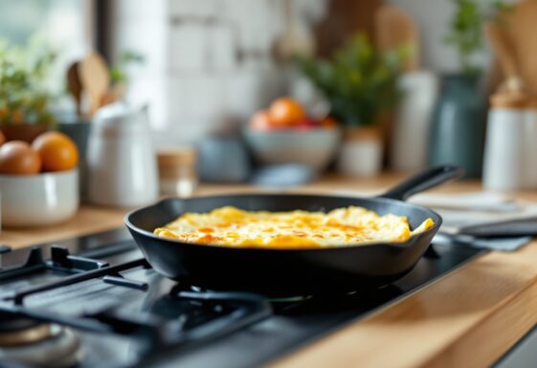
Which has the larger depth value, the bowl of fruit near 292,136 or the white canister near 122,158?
The bowl of fruit.
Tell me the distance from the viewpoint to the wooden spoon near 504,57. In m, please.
2.66 m.
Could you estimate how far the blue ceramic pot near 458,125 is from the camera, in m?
2.67 m.
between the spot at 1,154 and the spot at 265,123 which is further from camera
The spot at 265,123.
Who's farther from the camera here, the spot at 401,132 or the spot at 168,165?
The spot at 401,132.
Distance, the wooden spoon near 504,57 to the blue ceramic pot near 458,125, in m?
0.19 m.
